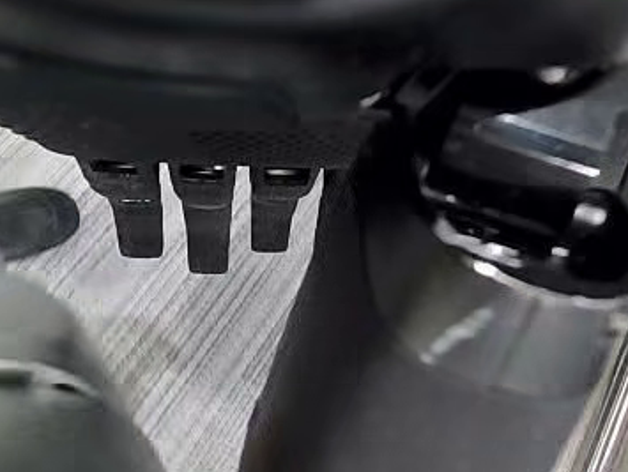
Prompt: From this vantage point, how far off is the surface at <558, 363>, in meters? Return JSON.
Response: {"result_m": 0.063}

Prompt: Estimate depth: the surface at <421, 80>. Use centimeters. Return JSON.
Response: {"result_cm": 6.3}

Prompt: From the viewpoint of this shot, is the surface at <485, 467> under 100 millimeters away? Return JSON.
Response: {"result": true}

